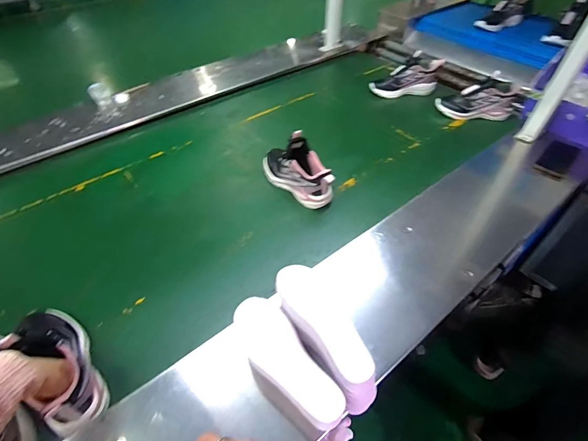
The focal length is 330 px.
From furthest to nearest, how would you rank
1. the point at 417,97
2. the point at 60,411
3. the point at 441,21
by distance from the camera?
1. the point at 441,21
2. the point at 417,97
3. the point at 60,411

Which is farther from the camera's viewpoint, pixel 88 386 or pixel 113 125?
pixel 113 125

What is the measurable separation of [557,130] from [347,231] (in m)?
0.720

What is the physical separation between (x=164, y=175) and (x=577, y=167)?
1.204m

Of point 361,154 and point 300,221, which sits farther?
point 361,154

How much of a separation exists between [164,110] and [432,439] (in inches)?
54.91

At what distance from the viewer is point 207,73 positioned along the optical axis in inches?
51.29

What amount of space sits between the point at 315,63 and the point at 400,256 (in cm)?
107.4

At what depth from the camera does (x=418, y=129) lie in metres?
1.086

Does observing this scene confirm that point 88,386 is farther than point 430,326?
No

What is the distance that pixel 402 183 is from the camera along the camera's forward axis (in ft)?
2.914

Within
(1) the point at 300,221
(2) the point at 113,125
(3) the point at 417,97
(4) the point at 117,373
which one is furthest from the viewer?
(3) the point at 417,97

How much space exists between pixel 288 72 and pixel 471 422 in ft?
4.687

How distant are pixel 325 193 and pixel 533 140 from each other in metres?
0.665

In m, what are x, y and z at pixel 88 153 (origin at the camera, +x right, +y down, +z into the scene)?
(-0.647, -0.211, 1.059)

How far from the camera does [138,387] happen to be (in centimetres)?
53.7

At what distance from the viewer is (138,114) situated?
44.39 inches

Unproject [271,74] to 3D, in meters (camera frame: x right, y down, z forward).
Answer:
(-0.092, -0.595, 1.368)

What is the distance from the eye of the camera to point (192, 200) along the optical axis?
891mm

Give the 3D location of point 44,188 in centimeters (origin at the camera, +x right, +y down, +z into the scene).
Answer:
(-75.7, -9.6, 101.8)

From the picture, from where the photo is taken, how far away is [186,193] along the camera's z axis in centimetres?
90.5

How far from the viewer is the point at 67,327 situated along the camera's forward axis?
597mm

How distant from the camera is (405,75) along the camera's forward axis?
1.178m
